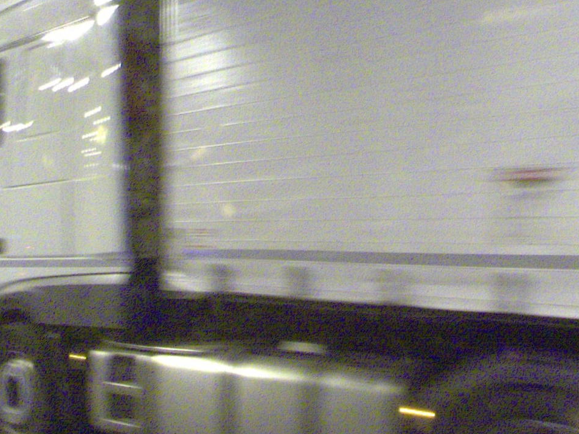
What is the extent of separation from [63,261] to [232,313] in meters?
1.41

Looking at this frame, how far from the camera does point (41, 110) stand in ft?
14.5

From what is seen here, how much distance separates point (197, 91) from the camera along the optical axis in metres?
3.43

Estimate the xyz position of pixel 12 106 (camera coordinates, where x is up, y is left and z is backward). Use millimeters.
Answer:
(788, 2062, -4807)

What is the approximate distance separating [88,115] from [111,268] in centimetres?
103

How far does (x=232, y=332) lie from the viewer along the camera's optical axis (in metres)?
3.40

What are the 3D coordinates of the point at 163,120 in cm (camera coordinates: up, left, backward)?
(54, 73, -367)

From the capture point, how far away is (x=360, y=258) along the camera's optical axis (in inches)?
104

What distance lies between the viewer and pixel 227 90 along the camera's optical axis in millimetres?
4118

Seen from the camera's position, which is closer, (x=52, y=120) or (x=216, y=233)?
(x=216, y=233)

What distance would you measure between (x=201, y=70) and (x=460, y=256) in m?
1.84

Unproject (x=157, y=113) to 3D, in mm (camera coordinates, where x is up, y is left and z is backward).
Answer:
(585, 766, -3689)

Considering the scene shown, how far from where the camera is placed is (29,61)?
4693 mm

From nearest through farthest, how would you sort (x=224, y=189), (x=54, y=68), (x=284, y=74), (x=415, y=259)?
(x=415, y=259), (x=284, y=74), (x=224, y=189), (x=54, y=68)

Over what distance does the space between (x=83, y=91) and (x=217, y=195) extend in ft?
3.70

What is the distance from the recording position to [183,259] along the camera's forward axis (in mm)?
3458

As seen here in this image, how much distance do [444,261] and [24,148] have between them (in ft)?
11.4

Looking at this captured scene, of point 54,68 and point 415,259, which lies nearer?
point 415,259

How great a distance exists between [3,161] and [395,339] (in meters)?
3.14

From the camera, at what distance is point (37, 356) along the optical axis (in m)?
4.37

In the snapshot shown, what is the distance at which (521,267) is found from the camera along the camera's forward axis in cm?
217

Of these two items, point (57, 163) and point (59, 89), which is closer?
point (57, 163)

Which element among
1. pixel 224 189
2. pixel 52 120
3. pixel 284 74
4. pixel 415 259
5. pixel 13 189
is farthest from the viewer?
pixel 13 189
